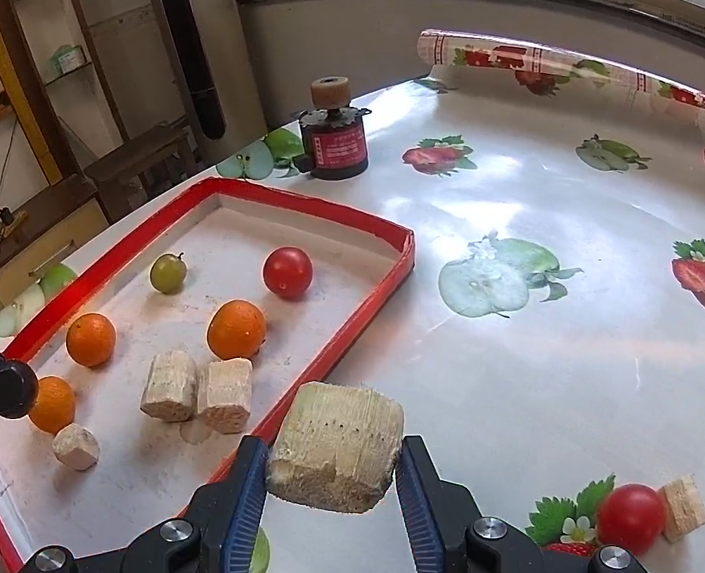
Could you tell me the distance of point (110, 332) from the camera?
0.251m

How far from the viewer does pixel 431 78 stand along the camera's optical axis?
57.0 cm

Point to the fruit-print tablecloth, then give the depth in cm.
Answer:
(563,359), 22.2 cm

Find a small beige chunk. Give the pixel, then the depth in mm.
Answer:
[682,510], 128 mm

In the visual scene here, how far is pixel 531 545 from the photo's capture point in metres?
0.067

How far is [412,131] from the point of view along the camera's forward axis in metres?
0.458

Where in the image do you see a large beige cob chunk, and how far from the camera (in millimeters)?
(338, 458), 101 millimeters

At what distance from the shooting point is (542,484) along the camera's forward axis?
0.567ft

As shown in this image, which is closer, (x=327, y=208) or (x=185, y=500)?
(x=185, y=500)

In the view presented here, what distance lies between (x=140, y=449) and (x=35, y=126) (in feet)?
6.486

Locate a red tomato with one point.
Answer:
[630, 519]

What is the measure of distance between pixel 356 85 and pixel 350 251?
1.609 metres

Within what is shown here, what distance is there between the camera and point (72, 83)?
1.503 meters

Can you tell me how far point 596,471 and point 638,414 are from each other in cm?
4.5

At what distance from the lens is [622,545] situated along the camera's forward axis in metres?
0.131

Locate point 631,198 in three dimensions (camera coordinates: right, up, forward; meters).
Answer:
(0.255, 0.087, 0.333)

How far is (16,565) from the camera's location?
0.428ft

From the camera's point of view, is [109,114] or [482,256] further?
[109,114]

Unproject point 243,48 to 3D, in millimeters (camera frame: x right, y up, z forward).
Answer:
(-474, 1104, 1725)

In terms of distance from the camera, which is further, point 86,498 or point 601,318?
point 601,318

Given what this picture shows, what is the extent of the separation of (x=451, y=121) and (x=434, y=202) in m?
0.181
